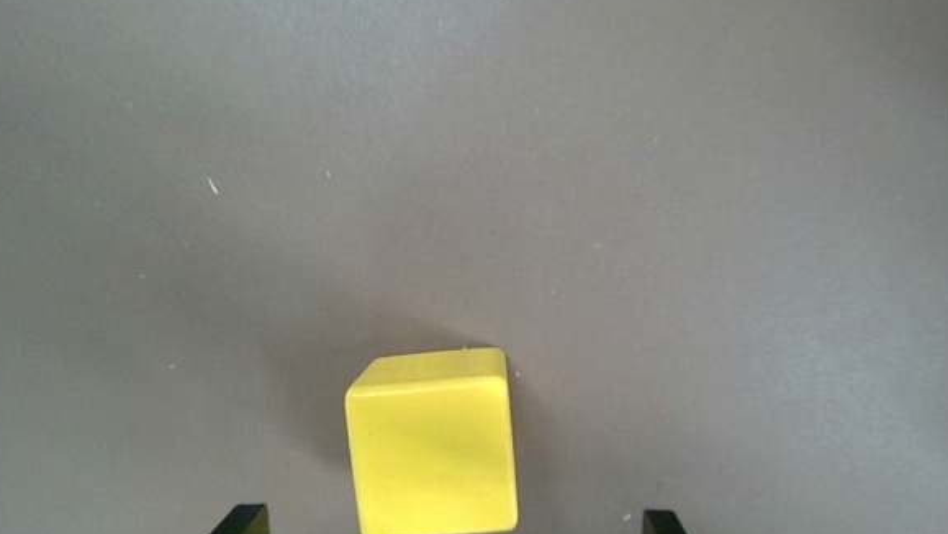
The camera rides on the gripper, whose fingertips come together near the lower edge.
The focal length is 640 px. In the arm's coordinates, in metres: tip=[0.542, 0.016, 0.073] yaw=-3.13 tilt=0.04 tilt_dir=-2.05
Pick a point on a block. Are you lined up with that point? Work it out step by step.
Block: pixel (433, 443)
Where the gripper would land: (464, 497)
Offset right in the picture ~ -0.008 m
Offset up in the picture ~ 0.016 m
Picture right, in the arm's axes = (cos(yaw), sin(yaw)) = (cos(-3.13), sin(-3.13)) = (-1.000, -0.012)
Picture up, in the arm's axes = (-sin(yaw), cos(yaw)) = (0.012, -1.000)
Move = offset right * picture right + offset up * picture up = -0.008 * (-1.000, -0.012) + 0.016 * (0.012, -1.000) = (0.008, -0.016) m
New position = tip + move = (0.542, 0.016) + (0.008, -0.016) = (0.550, 0.000) m
Distance to move = sqrt(0.008**2 + (-0.016)**2) = 0.018 m
Lined up (within 0.02 m)? 0.018 < 0.02, so yes
